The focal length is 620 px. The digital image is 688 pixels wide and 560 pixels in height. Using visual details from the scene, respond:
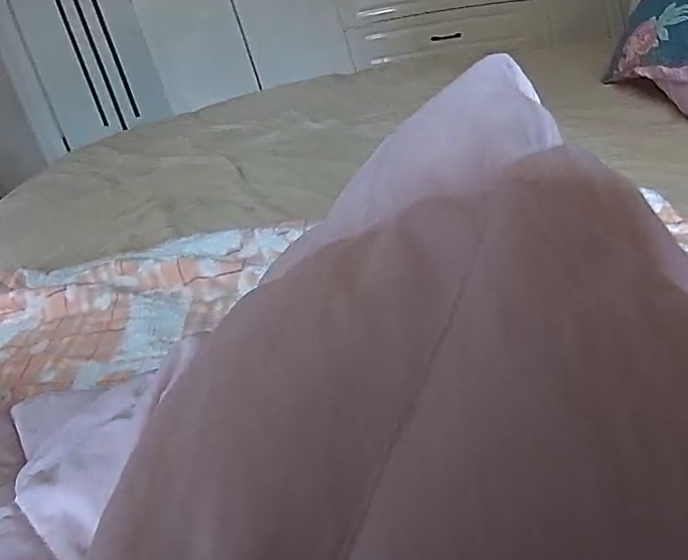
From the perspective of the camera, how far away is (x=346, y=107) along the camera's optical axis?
1.24m

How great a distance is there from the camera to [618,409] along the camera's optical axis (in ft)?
0.22

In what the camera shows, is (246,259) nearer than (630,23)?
Yes

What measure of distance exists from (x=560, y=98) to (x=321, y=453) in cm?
111.4

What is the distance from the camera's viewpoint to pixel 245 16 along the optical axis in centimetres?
237.2

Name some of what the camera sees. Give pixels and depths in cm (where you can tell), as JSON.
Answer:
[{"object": "jacket", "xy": [445, 519]}, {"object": "beige bedspread", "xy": [223, 156], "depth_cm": 109.6}]

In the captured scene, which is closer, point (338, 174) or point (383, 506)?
point (383, 506)

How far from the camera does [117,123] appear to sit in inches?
123.66

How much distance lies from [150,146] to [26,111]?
7.575ft

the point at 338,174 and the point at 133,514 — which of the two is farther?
the point at 338,174

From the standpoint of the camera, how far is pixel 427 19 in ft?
7.78

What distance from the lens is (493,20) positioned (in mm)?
2355

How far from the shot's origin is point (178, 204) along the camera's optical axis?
2.982ft

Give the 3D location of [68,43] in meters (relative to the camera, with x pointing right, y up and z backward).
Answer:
(-1.395, 1.313, -2.903)

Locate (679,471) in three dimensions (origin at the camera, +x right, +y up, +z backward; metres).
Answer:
(0.039, -0.020, -0.061)

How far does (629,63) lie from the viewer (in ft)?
3.22

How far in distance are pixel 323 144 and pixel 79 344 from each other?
1.901ft

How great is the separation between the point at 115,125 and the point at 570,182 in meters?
3.40
